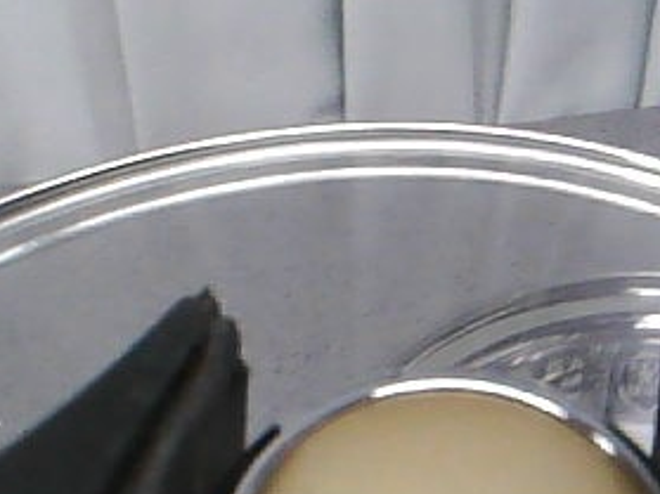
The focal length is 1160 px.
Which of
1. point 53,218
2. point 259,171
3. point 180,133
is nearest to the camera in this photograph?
point 53,218

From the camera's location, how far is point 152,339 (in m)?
0.109

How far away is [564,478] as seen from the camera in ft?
0.337

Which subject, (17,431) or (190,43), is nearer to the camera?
(17,431)

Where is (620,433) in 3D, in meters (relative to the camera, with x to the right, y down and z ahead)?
(0.027, 0.018, 0.109)

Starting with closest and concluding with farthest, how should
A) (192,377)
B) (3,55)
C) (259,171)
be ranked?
(192,377) → (259,171) → (3,55)

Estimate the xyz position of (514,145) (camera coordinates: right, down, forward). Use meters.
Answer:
(0.037, -0.020, 0.231)

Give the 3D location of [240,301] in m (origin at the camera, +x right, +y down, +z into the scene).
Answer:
(-0.041, 0.025, 0.552)

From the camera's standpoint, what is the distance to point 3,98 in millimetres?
631

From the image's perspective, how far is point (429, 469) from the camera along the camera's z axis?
10.4 cm

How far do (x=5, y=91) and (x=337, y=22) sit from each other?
6.91 inches

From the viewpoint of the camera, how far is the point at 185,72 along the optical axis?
24.90 inches

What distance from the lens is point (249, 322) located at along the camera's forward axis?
544mm

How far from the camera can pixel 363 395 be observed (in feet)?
0.361

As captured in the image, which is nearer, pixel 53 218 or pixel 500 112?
pixel 53 218

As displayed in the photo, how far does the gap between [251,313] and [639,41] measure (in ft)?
1.021

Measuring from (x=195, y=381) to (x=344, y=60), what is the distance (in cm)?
54.9

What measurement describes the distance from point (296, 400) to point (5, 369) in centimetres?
12.8

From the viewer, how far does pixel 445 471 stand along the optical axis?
0.103 metres

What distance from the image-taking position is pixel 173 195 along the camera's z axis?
0.745 ft

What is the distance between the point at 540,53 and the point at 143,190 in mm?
487

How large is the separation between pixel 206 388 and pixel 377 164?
0.137 meters

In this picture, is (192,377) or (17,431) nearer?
(192,377)
